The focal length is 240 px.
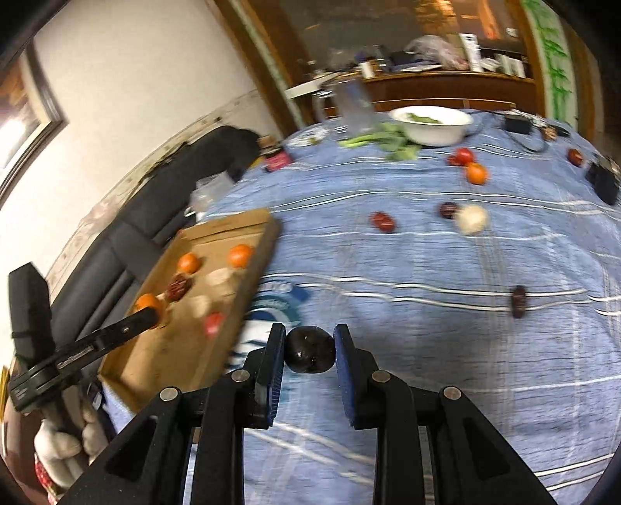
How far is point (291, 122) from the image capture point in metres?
1.410

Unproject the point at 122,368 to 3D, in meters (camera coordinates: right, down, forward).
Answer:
(-0.282, 0.153, 0.259)

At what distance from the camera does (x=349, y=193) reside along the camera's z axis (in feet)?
1.086

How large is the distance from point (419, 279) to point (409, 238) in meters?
0.056

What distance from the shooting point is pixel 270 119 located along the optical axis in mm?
1531

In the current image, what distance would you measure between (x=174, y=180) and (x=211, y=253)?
0.963 m

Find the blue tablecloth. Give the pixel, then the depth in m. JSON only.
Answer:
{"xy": [427, 350], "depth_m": 0.158}

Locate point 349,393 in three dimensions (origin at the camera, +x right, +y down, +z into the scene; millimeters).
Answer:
(14, 42, 71)

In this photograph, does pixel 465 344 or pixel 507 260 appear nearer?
pixel 465 344

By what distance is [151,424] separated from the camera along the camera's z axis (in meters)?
0.048

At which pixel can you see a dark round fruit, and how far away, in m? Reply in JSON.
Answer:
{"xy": [309, 350], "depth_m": 0.112}

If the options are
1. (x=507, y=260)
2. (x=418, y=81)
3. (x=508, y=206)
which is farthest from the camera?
(x=418, y=81)

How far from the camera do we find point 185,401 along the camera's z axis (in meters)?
0.065

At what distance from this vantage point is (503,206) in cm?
20.6

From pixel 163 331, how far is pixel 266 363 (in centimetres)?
27.9

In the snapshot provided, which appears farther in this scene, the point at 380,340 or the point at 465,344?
the point at 380,340

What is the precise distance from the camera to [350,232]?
0.278m

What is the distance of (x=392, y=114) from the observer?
0.347m

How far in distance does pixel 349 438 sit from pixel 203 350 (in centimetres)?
18.2
